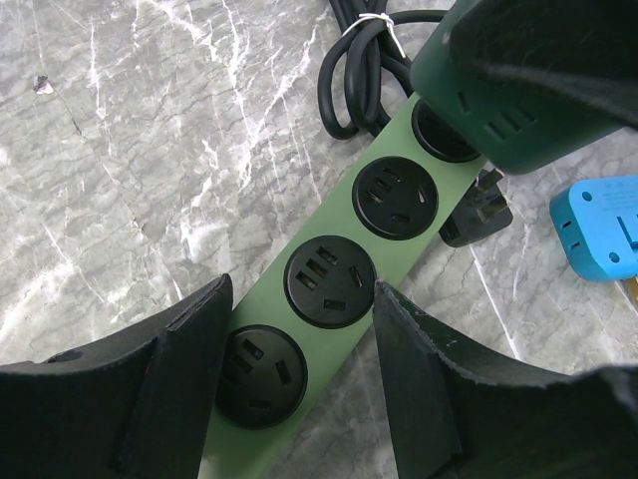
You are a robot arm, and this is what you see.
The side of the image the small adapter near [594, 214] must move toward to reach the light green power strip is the left.
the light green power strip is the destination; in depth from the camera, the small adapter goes closer
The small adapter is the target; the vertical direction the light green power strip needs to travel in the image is up.
